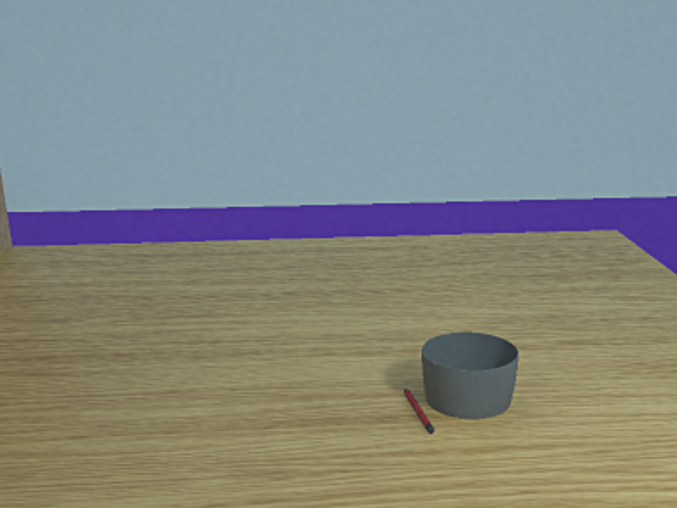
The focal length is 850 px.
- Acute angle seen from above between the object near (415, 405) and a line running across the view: 79°
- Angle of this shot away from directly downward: 73°
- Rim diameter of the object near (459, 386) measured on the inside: 11 cm
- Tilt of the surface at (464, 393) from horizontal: 85°
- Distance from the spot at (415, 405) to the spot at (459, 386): 6 cm
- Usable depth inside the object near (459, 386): 6 cm
